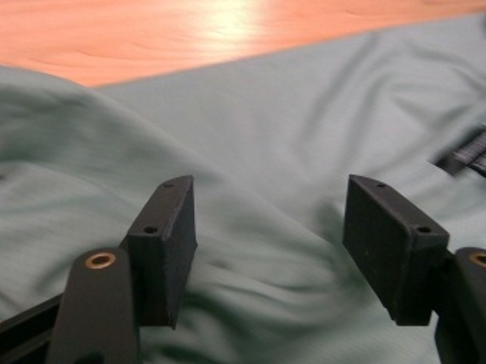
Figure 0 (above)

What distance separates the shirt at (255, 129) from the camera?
0.176 m
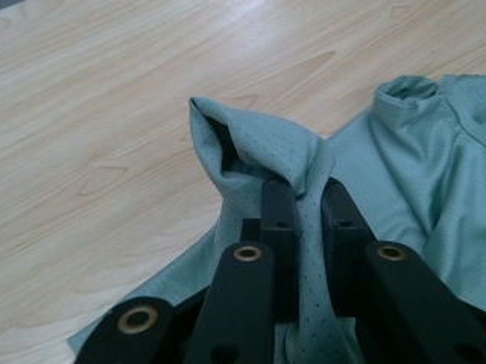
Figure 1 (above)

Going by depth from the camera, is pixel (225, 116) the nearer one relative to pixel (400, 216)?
yes
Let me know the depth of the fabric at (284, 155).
0.106 m
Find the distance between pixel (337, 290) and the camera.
0.080 m
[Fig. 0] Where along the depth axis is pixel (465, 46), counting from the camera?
0.272 m
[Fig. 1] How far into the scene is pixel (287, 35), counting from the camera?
0.252 m
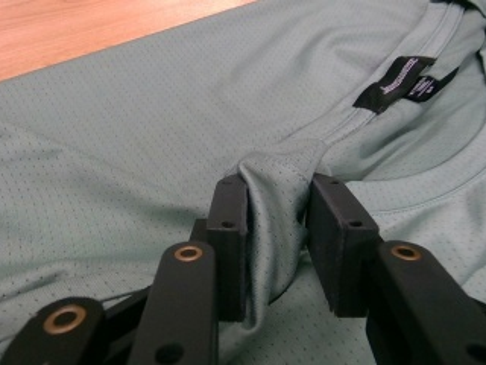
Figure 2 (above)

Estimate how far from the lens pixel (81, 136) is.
0.130 m
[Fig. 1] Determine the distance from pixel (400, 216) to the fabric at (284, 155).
0.119 m
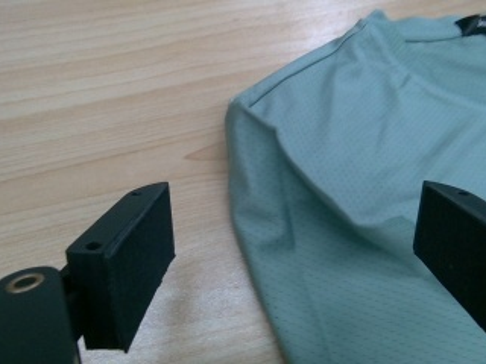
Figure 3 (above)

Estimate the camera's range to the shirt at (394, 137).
0.173 m
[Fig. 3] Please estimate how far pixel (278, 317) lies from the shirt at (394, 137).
0.113 m
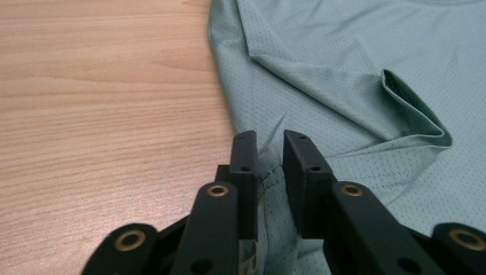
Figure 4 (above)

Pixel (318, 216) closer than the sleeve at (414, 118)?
yes
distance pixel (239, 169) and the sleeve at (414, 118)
0.114 m
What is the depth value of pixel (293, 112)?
0.134 m
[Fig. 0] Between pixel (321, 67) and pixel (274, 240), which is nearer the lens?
pixel (274, 240)
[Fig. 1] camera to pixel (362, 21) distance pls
0.256 m
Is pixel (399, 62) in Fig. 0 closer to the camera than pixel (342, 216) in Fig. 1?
no
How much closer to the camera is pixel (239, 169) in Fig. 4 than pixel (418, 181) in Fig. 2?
0.054 m
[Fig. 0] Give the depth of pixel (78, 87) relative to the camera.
0.143 m
